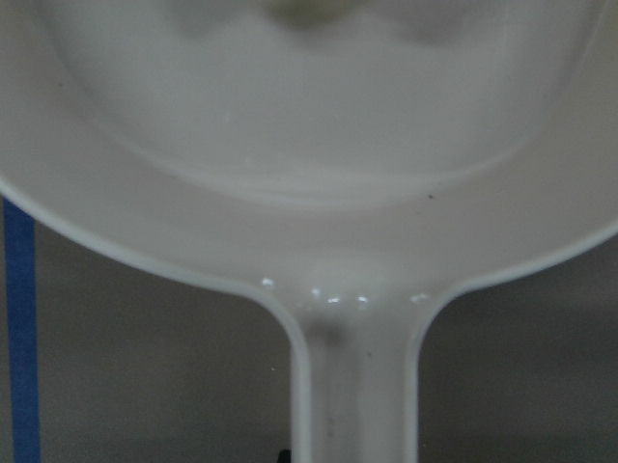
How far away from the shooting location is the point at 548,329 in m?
0.19

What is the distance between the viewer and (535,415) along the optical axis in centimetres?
20.1

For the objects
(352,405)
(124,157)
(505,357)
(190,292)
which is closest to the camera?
(352,405)

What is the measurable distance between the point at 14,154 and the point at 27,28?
0.05m

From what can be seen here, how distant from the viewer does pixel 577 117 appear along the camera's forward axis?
0.520 feet

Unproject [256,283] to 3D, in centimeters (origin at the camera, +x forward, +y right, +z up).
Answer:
(12.5, -1.5, -1.4)

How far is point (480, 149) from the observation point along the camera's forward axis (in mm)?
167

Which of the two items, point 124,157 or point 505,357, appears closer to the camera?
point 124,157

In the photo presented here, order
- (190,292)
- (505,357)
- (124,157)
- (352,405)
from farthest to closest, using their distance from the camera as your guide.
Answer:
(505,357) → (190,292) → (124,157) → (352,405)

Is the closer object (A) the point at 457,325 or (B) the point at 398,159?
(B) the point at 398,159

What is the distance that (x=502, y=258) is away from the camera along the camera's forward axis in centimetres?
12.5

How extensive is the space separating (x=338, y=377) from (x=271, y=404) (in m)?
0.07

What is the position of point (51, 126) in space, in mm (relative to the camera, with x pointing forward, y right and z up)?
(138, -80, 33)

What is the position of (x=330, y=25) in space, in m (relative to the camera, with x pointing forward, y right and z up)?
(0.152, 0.007, 0.071)

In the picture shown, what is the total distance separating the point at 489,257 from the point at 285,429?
0.12 m

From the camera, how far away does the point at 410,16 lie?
154mm

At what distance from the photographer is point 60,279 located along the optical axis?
16.4 centimetres

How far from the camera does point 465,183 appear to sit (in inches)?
6.55

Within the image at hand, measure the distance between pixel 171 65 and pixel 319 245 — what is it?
0.256ft

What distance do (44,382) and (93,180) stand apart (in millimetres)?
91

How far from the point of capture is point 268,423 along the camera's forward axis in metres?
0.19

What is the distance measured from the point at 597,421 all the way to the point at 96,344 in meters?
0.22

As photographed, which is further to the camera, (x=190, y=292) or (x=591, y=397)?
(x=591, y=397)
